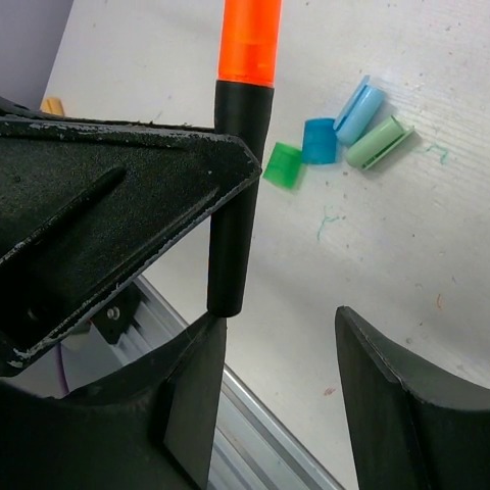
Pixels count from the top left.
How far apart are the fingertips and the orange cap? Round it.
Estimated at 9 cm.

